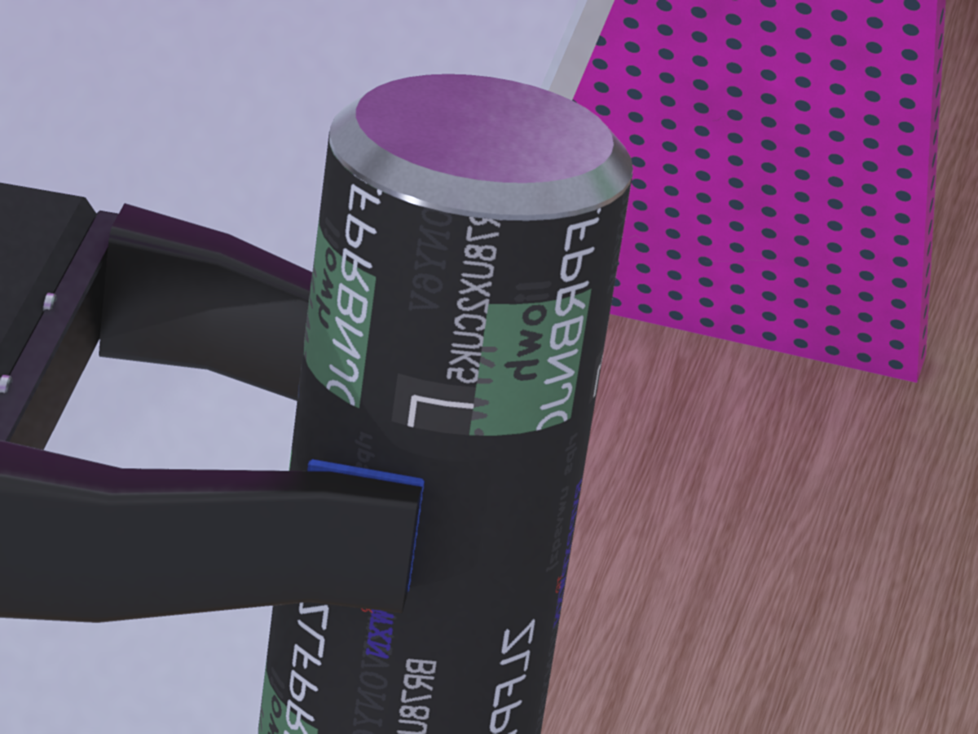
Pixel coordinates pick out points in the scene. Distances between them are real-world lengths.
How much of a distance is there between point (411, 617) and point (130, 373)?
364 millimetres

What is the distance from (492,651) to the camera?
62.2cm

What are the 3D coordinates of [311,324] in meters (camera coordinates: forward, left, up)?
(0.610, 0.031, 0.007)

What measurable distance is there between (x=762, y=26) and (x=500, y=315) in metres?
1.146

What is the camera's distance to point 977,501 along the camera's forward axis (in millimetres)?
1851

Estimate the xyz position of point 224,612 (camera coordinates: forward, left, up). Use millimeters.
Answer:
(916, 70, -65)

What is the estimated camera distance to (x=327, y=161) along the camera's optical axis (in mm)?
599

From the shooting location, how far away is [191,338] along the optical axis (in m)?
0.673

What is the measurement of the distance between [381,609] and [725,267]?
1.285 metres

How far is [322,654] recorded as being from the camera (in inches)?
24.62

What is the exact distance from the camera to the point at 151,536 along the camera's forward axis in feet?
1.920

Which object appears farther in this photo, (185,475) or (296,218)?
(296,218)

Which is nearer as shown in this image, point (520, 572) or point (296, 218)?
point (520, 572)

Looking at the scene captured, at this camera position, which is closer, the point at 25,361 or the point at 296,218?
the point at 25,361

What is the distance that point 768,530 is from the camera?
1.849 meters

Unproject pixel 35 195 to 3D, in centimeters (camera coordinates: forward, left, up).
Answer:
(67.9, 8.9, 3.4)

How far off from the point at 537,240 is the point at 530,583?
0.232 feet

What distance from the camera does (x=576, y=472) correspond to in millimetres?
619

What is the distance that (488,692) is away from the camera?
62.7cm

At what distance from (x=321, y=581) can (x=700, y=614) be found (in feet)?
4.038

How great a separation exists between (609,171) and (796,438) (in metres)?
1.302
